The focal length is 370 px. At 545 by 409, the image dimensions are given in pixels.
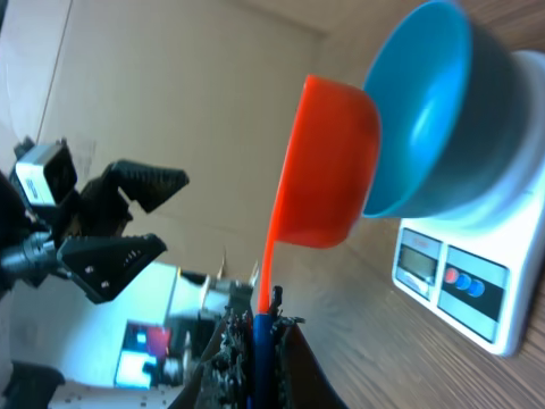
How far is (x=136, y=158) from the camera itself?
1022 millimetres

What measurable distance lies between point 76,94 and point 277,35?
54.8 cm

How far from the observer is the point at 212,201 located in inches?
43.35

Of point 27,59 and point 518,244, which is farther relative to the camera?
point 27,59

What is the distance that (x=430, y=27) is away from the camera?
297 mm

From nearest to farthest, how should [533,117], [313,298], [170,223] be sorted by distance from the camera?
[533,117] < [313,298] < [170,223]

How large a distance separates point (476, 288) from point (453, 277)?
0.085 feet

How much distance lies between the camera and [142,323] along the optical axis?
3.031 meters

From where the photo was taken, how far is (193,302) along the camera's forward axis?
3409 millimetres

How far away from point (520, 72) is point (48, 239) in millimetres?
410

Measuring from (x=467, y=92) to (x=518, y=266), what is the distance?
0.398 ft

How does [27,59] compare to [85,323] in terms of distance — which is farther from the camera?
[85,323]

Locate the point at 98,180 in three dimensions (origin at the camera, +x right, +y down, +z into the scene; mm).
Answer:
(-178, -25, 375)

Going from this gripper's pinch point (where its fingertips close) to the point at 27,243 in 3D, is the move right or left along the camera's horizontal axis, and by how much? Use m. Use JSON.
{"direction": "left", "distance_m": 0.239}

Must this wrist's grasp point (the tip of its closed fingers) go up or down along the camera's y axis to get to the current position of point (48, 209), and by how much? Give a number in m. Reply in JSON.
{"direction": "up", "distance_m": 0.030}

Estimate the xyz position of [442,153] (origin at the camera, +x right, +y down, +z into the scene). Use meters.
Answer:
(0.101, -0.030, 0.220)

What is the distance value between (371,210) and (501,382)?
151 mm

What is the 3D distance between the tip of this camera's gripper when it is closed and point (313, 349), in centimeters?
54.2

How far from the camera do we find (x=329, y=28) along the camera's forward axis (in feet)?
2.981

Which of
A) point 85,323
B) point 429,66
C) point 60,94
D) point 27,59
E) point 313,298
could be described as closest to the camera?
point 429,66

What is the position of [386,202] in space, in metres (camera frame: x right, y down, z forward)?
(0.103, -0.002, 0.332)

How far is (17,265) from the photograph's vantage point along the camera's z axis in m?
0.367

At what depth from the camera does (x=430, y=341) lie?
33.6cm

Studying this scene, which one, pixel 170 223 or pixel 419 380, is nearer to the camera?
pixel 419 380

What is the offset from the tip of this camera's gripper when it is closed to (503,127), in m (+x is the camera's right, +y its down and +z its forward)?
(0.144, -0.082, 0.133)

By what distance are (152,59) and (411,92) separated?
78.1cm

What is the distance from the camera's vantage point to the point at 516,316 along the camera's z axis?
245 millimetres
